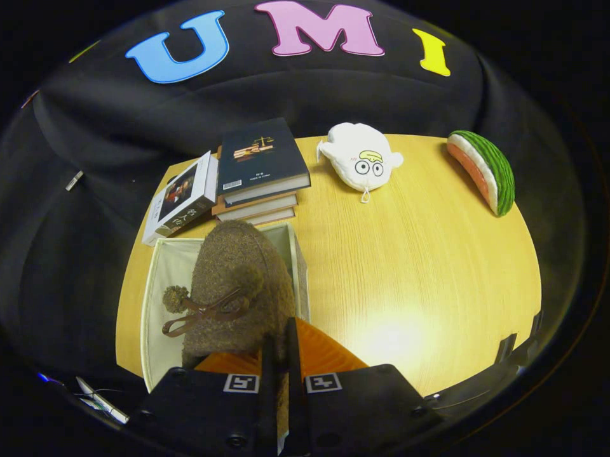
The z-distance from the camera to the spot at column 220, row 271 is 13.0 cm.
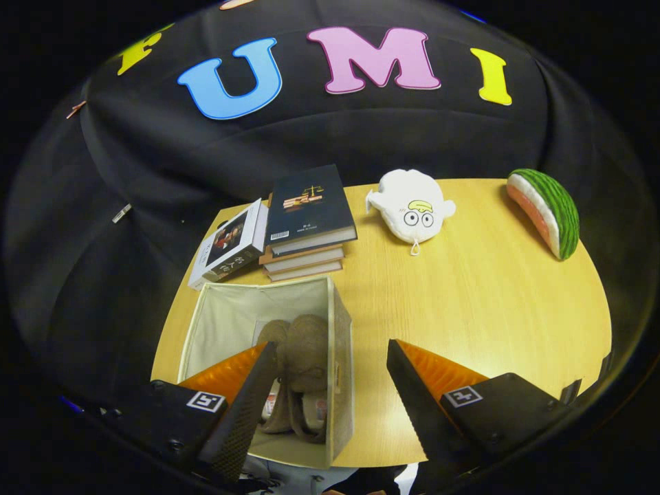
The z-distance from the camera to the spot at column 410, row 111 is 54.9 cm.
